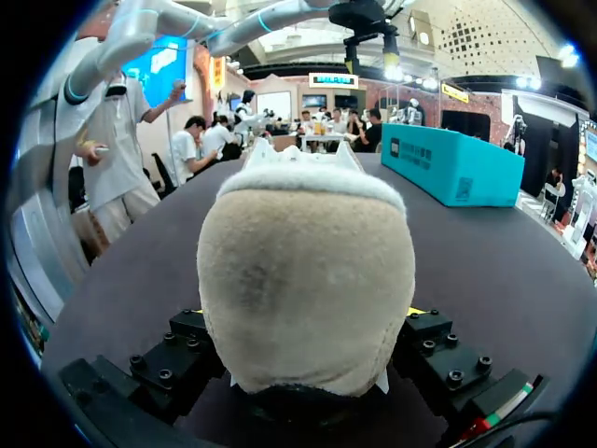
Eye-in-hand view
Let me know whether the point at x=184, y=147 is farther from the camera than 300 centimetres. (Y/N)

N

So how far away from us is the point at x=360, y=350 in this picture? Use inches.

~2.1 inches

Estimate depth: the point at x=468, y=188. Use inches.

~11.1 inches

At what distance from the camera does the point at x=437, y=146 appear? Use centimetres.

~30.3 centimetres

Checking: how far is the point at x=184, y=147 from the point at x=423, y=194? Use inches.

~69.6 inches

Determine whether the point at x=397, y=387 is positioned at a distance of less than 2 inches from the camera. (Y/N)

N

